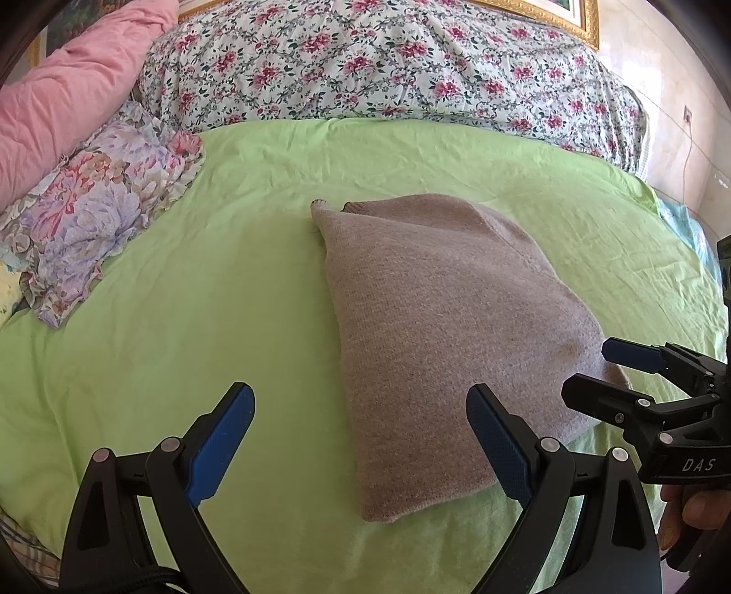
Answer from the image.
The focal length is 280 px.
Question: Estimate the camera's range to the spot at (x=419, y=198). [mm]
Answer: 303 millimeters

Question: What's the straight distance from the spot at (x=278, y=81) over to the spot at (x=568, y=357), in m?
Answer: 0.626 meters

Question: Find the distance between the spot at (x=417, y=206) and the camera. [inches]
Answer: 11.7 inches

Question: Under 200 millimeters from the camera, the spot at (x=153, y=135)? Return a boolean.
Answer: False

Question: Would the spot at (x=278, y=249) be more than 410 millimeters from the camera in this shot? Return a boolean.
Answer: False

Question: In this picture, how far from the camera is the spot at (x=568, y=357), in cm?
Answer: 16.9 centimeters

